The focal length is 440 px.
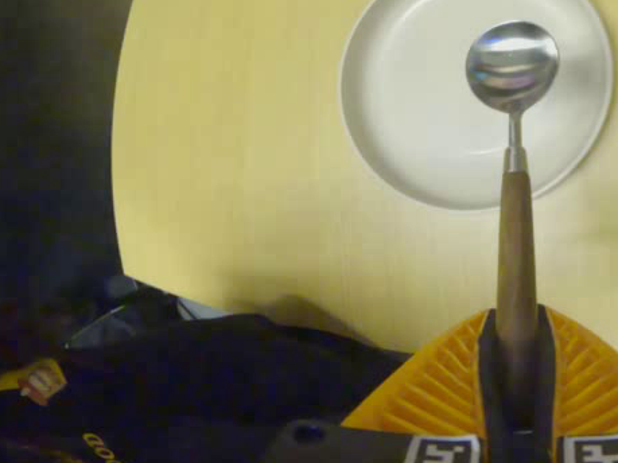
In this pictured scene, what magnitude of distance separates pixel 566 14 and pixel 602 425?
28.8 cm

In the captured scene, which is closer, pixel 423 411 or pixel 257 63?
pixel 423 411

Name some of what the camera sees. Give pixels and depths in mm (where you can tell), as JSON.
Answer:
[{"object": "white plate", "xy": [407, 124], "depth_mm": 316}, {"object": "spoon", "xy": [513, 111]}, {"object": "round wooden table", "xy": [257, 190], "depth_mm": 423}]

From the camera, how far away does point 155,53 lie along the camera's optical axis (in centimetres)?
54.3

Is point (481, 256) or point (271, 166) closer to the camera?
point (481, 256)

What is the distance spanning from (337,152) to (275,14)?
7.19 inches

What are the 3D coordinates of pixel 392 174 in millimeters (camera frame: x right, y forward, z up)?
(62, 322, 49)

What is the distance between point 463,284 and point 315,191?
0.15 metres

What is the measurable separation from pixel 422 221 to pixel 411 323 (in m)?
0.10

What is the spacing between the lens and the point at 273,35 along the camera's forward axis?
39.8 centimetres

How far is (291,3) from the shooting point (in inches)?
15.05

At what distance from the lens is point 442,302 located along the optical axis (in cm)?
32.2

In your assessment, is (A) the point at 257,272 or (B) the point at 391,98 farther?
(A) the point at 257,272

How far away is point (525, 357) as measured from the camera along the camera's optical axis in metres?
0.11

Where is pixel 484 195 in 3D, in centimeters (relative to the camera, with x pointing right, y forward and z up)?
(12.0, 28.5, 2.7)

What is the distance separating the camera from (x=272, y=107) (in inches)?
15.86

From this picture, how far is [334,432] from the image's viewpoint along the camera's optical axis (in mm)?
84

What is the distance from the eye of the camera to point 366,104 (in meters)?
0.33
